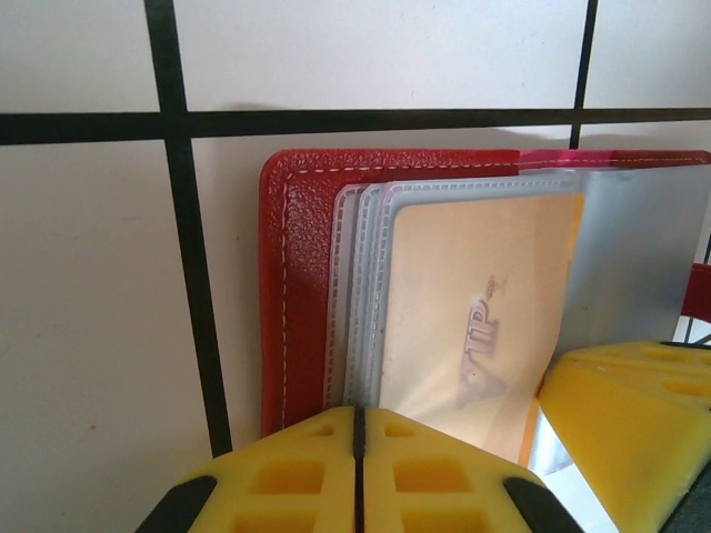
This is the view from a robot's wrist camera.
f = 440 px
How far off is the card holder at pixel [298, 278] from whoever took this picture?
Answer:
7.6 cm
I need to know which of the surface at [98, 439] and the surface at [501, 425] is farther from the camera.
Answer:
the surface at [501, 425]
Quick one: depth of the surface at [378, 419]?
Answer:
8.4 cm
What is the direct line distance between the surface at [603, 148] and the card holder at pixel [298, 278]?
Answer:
10.0 cm
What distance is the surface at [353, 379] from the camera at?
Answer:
8.7 cm
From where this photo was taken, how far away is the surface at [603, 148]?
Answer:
12.3 cm
